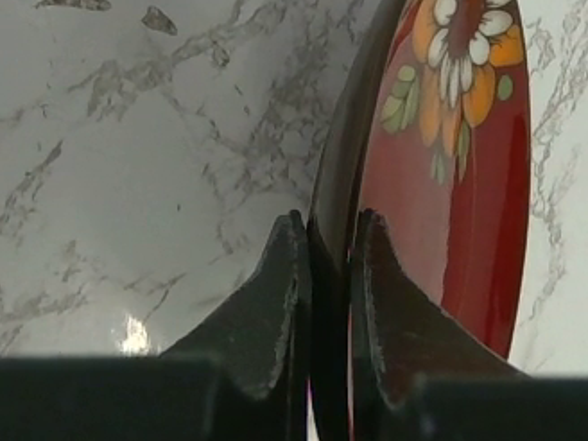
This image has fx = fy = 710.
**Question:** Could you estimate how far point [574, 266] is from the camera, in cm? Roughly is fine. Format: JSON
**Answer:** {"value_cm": 27}

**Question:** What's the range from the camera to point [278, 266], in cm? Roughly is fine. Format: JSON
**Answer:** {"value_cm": 11}

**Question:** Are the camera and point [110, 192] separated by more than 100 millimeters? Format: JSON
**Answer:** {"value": true}

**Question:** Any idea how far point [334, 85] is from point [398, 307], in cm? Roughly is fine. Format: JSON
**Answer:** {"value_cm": 12}

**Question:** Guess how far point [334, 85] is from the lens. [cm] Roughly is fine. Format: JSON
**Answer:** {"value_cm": 20}

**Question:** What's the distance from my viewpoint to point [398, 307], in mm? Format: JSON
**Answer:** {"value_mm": 95}

